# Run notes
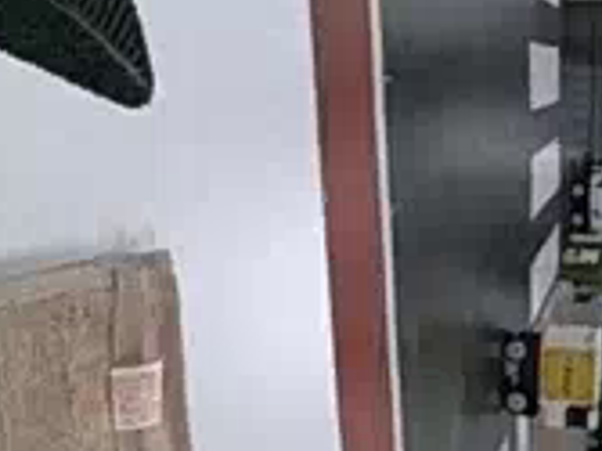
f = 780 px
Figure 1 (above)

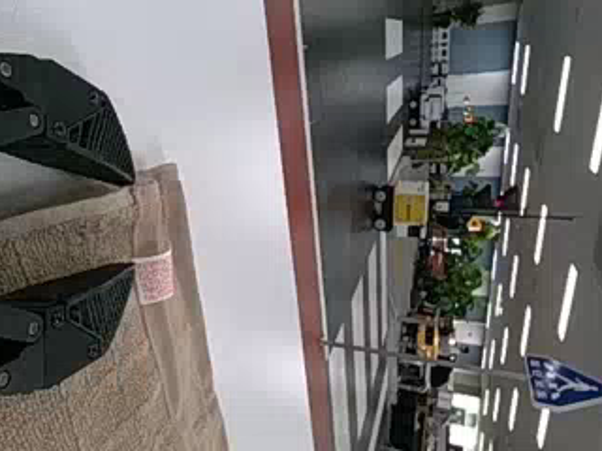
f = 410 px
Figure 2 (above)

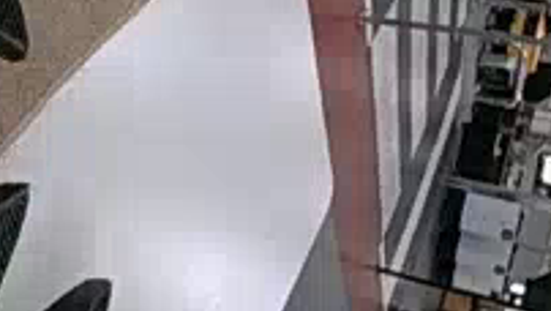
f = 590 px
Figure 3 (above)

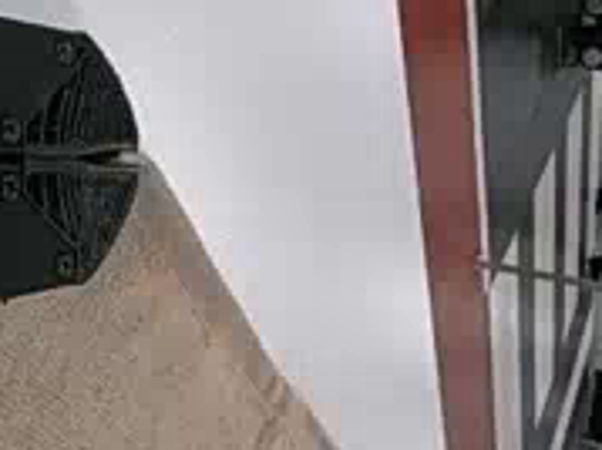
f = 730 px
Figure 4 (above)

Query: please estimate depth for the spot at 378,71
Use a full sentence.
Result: Measured from the camera, the spot at 378,71 is 0.397 m away.
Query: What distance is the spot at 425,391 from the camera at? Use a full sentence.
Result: The camera sees the spot at 425,391 at a depth of 0.557 m.
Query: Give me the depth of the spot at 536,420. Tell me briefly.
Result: The spot at 536,420 is at a depth of 5.814 m.
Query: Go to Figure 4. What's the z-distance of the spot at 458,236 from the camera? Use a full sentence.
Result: The distance between the lens and the spot at 458,236 is 3.322 m.
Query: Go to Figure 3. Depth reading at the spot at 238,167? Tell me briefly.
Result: The depth of the spot at 238,167 is 0.564 m.
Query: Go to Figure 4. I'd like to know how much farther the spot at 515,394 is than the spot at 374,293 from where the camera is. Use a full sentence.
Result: Seen from the camera, the spot at 515,394 lies further off than the spot at 374,293 by about 4.679 m.
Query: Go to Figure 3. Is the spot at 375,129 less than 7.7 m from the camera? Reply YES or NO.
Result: YES
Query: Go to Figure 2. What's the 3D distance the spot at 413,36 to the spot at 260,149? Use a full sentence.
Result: Measured in 3D, the distance from the spot at 413,36 to the spot at 260,149 is 9.212 m.
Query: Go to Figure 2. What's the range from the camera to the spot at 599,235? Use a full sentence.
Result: The distance between the lens and the spot at 599,235 is 5.148 m.
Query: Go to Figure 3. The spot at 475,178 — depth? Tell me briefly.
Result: The depth of the spot at 475,178 is 8.875 m.
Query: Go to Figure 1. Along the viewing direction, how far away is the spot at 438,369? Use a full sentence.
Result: Measured from the camera, the spot at 438,369 is 3.943 m away.
